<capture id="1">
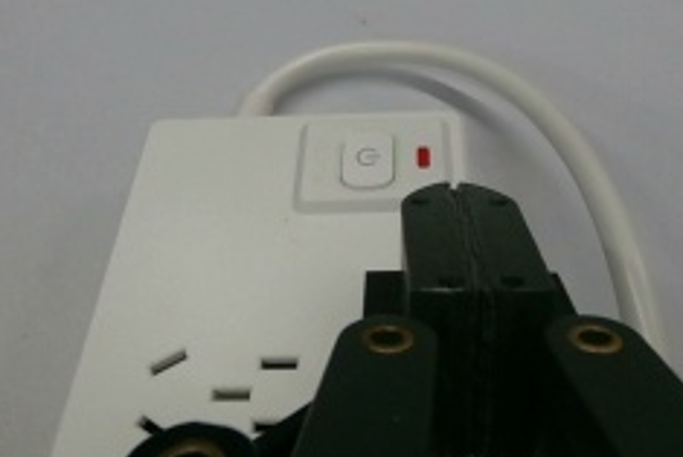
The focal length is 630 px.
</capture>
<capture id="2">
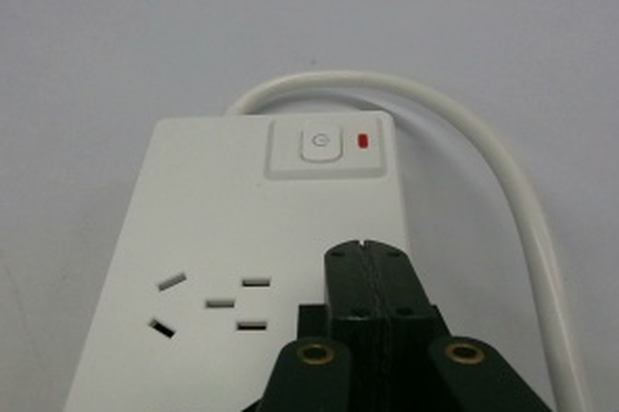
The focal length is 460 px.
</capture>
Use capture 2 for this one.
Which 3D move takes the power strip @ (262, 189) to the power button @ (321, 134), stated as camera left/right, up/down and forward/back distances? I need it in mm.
18 to the right, 19 up and 9 forward

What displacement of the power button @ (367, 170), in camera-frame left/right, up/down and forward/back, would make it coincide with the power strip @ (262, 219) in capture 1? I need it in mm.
25 to the left, 12 down and 4 back

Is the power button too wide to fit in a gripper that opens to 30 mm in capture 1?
no

